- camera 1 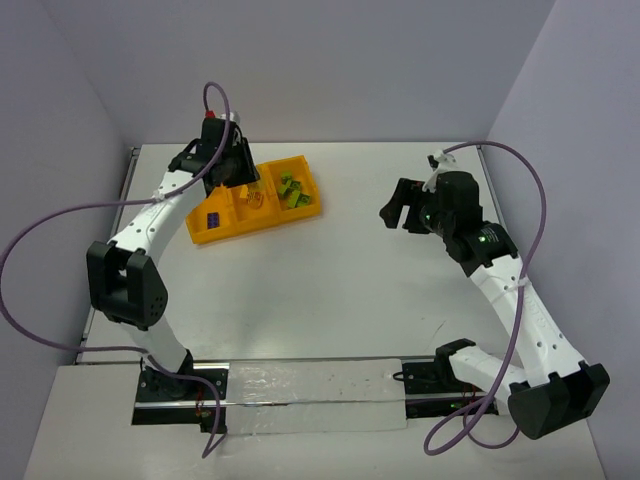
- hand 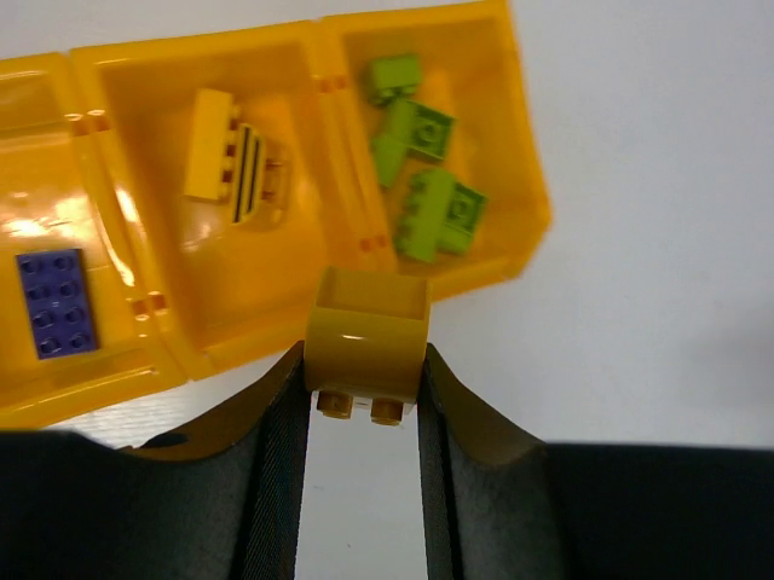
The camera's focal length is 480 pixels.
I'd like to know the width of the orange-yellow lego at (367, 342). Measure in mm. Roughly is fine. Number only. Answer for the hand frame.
33

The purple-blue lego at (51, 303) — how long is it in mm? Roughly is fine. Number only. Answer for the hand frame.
63

